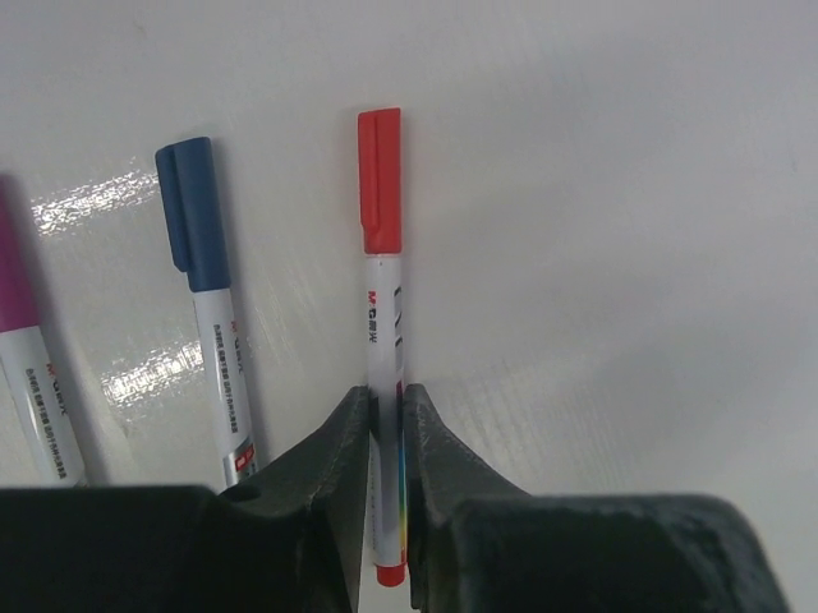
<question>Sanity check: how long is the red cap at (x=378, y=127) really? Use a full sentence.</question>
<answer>The object referred to as the red cap at (x=378, y=127) is roughly 39 mm long.</answer>
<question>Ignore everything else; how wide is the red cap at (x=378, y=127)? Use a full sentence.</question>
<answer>To grasp the red cap at (x=378, y=127), the gripper must open about 11 mm.</answer>
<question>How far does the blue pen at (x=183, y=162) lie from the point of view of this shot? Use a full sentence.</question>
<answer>The blue pen at (x=183, y=162) sits 128 mm from the camera.</answer>
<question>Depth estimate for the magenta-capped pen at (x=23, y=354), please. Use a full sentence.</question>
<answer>The z-distance from the camera to the magenta-capped pen at (x=23, y=354) is 129 mm.</answer>
